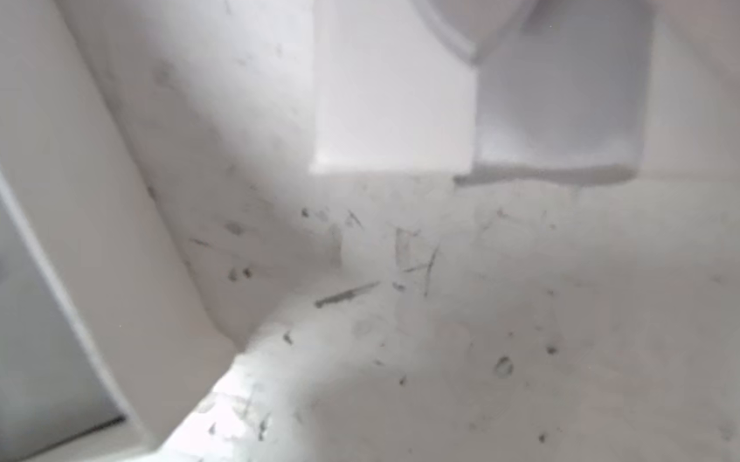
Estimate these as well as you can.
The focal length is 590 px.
For this image, determine the depth of the surface at 104,29. Measure in inches.
Answer:
About 4.0 in
Which one is deeper in the image, the surface at 440,60 or the surface at 273,116?
Answer:
The surface at 273,116
the surface at 524,366 further from lens than the surface at 343,22
Answer:
Yes
Is the surface at 221,232 more than 2 in from where the picture was taken?
Answer:
Yes
Taking 5.3 in as the threshold, is the surface at 569,259 beyond it from the camera?
Answer:
No
